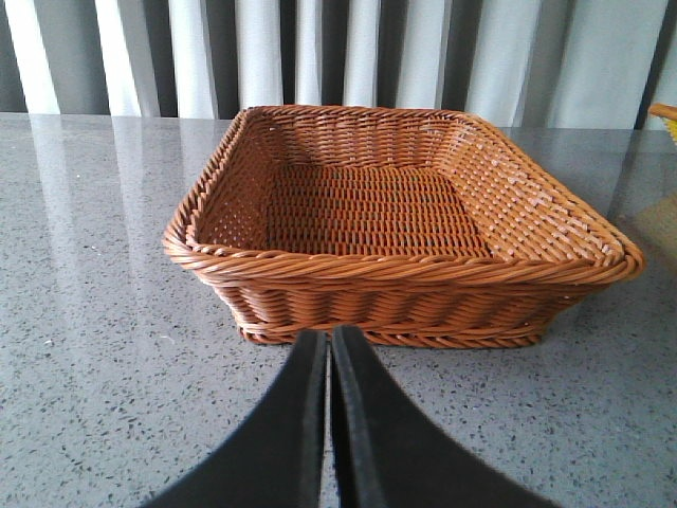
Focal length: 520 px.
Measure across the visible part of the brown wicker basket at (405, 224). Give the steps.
Physical size ~ 23.8 cm
Opposite edges: (172, 221), (619, 232)
Size in the image = sqrt((619 - 172)**2 + (232 - 221)**2) = 447 px
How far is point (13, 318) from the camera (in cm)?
30.5
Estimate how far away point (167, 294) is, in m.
0.332
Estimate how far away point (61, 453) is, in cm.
22.2
